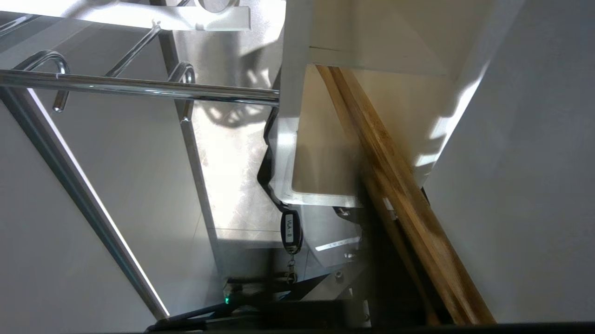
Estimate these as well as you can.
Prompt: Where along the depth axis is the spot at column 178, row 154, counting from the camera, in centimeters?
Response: Roughly 77.1 centimeters from the viewpoint.

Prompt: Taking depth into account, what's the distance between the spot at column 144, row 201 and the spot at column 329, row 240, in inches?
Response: Just about 20.7 inches.

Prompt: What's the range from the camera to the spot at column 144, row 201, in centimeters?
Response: Roughly 59.7 centimeters from the viewpoint.

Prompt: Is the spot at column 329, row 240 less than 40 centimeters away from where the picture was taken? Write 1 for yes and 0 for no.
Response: 0

